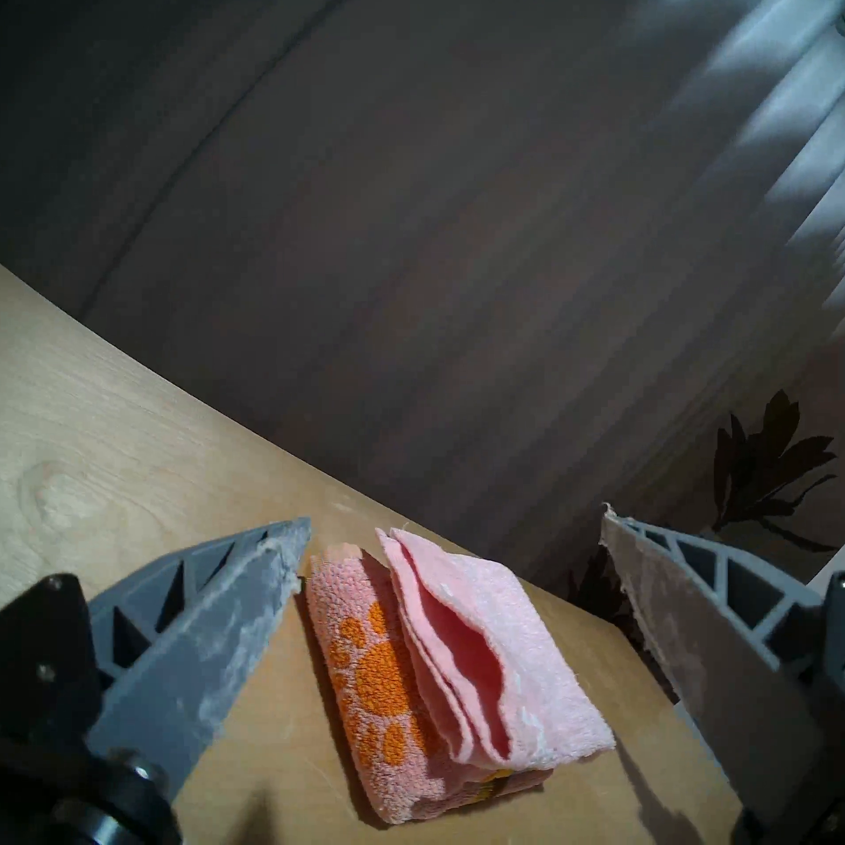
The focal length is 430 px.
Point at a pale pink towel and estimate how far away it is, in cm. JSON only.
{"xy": [507, 703], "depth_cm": 21.3}
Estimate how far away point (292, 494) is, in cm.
37.9
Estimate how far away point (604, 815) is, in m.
0.314
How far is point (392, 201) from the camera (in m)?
0.836
